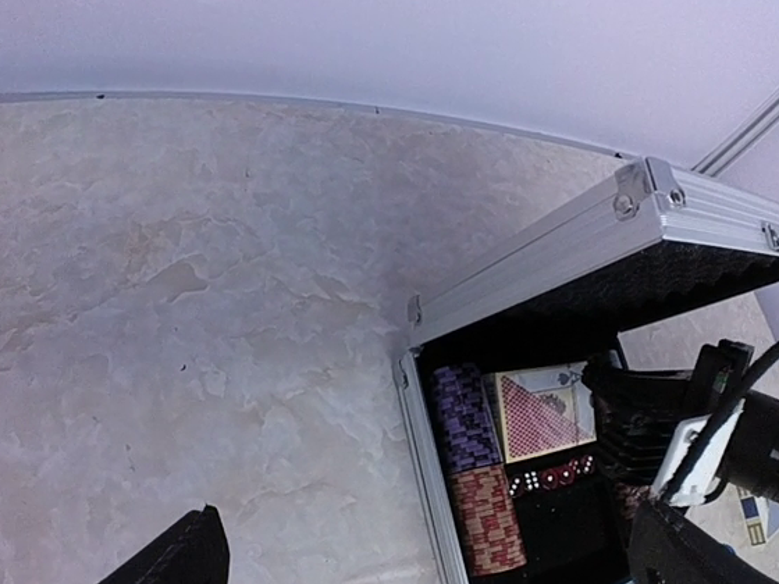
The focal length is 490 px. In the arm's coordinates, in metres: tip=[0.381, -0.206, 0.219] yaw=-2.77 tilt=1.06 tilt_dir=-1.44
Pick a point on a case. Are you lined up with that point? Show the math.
Case: pixel (664, 241)
Going straight down, the gripper lands at: (284, 556)
Offset right in the image ≈ 0.080 m
Offset up in the image ≈ 0.088 m
Image right, in the arm's axes = (cos(yaw), sin(yaw)) = (cos(-2.77), sin(-2.77)) = (-0.932, -0.363)
Image up, in the arm's axes = (-sin(yaw), cos(yaw)) = (0.363, -0.932)
Move = offset right × image right + offset up × image up = 0.080 × (-0.932, -0.363) + 0.088 × (0.363, -0.932) = (-0.043, -0.111) m
New position = tip + move = (0.381, -0.206) + (-0.043, -0.111) = (0.338, -0.317) m
Distance to move = √((-0.043)² + (-0.111)²) = 0.119 m
Lined up (within 0.02 m)? 0.119 ≥ 0.02, so no
